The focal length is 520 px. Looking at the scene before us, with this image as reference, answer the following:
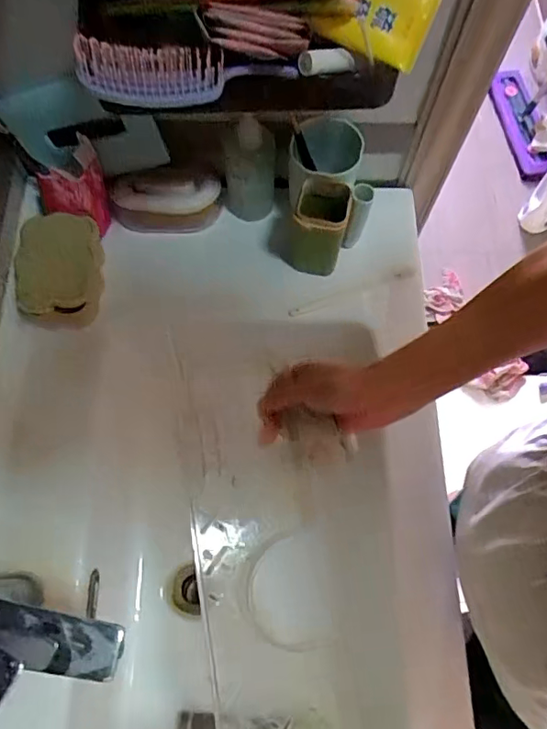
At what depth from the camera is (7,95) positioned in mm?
556

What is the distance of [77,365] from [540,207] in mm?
1265

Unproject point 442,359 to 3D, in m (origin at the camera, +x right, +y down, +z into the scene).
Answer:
(0.141, -0.004, 0.431)

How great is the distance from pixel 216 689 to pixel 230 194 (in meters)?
0.584

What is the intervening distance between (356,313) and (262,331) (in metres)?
0.114

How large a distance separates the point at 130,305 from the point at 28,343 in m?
0.123

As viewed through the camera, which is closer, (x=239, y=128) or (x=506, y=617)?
(x=506, y=617)

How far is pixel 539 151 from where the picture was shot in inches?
59.56

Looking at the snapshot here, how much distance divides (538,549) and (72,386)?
0.515 meters

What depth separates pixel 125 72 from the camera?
0.387 meters

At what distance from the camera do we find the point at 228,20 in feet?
1.243

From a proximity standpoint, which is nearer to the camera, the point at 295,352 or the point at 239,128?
the point at 239,128

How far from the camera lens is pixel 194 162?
1.964 feet

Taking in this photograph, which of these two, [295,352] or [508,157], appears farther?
[508,157]

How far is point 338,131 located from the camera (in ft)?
1.907

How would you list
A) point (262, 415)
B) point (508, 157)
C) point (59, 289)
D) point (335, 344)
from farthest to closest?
point (508, 157) → point (335, 344) → point (59, 289) → point (262, 415)

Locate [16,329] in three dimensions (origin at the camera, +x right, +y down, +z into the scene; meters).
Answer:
(-0.287, -0.039, 0.578)

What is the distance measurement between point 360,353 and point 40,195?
41.7 centimetres

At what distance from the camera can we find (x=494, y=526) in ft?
1.452

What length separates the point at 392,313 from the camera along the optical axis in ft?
2.012

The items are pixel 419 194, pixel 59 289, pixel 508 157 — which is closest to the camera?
pixel 59 289

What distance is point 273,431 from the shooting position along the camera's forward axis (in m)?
0.507

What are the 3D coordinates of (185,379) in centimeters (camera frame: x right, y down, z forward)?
(-10.7, 1.8, 63.3)
